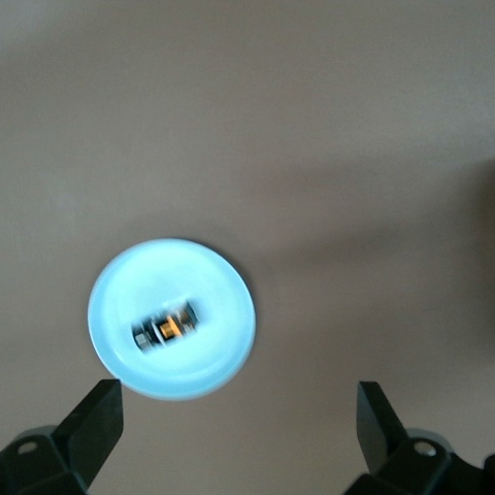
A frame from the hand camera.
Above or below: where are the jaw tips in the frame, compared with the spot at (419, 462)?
above
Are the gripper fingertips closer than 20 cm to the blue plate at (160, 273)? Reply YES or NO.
NO
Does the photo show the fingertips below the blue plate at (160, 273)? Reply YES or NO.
YES
